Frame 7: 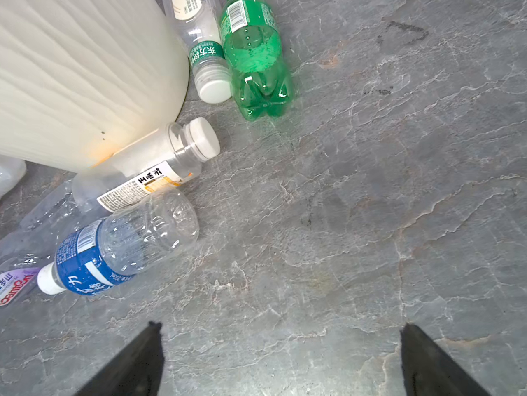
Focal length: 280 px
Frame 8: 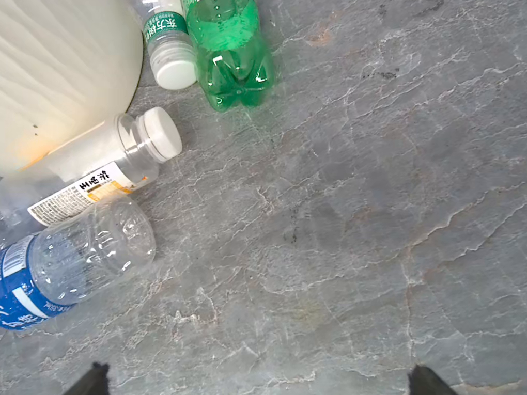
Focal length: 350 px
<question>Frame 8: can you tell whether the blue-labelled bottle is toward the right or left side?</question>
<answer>left</answer>
